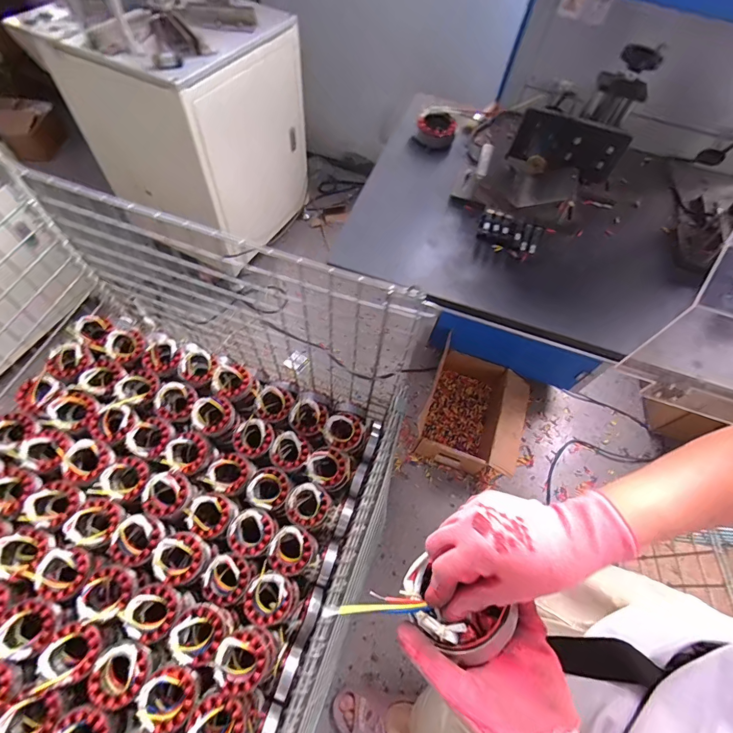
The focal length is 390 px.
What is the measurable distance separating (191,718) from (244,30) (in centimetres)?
156.8

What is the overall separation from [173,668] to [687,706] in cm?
70.4

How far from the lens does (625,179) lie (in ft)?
2.65

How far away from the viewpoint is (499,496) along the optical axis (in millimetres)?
322

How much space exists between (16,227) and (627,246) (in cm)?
114.6

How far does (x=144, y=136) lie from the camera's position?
118.9 cm

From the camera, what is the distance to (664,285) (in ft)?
2.28

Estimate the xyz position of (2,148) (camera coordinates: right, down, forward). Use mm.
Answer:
(-934, -558, 1008)

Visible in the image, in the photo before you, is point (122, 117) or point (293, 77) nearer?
point (122, 117)

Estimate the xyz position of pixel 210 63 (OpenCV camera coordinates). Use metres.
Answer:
(-0.407, -0.790, 1.024)

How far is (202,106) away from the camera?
109.9cm

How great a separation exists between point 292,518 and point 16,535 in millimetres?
486

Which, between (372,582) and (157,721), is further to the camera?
(372,582)

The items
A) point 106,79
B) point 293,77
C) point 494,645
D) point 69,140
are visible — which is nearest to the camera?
point 494,645

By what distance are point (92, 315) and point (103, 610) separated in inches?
24.57

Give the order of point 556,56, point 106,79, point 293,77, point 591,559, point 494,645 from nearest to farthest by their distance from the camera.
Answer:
point 591,559
point 494,645
point 556,56
point 106,79
point 293,77

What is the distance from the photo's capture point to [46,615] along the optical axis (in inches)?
26.35

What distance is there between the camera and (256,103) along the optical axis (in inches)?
49.93

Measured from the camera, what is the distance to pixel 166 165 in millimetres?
1259

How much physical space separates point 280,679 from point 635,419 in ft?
4.48

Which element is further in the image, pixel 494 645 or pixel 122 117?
pixel 122 117

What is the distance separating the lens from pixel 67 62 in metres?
1.04

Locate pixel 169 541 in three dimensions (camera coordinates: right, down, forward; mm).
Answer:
(-358, 319, 715)
